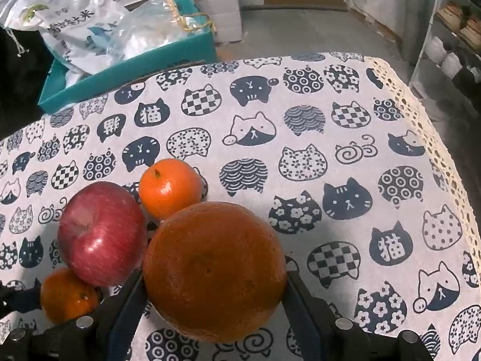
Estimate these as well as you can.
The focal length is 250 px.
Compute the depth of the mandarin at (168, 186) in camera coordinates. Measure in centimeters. Approximately 16 centimeters.
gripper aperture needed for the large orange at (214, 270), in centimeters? That'd be about 6 centimeters.
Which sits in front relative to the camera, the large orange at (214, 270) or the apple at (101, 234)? That would be the large orange.
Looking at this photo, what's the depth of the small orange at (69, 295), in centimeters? Maybe 14 centimeters.
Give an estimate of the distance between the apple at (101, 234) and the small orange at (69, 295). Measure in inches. Close to 2 inches.
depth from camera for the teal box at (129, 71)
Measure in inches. I'd say 14 inches.
